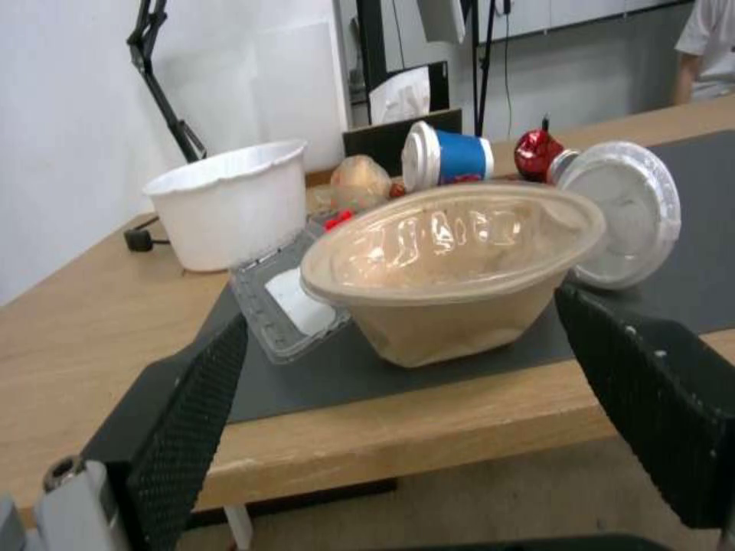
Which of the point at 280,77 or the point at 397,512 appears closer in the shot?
the point at 280,77

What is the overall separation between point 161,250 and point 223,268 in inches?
7.57

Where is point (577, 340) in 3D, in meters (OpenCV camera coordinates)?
(0.061, 0.012, 0.109)

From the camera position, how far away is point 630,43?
2.763 metres

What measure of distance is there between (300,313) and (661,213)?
29.6cm

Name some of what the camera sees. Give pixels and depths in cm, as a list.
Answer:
- tan lidded bowl [452,268]: 32.6 cm

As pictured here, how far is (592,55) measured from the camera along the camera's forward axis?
2780 millimetres

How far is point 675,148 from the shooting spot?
1.937ft

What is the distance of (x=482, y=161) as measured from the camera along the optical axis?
21.52 inches

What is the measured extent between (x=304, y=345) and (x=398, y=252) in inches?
3.98

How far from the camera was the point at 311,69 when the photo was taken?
72.4 centimetres

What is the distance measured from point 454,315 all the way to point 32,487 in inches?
11.89

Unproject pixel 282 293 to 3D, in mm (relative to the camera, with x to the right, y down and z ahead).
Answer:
(-91, 8, 398)

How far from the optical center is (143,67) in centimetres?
68.0

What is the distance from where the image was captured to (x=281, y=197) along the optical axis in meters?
0.489

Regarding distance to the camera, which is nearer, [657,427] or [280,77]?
[657,427]

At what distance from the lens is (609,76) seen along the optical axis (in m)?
2.832
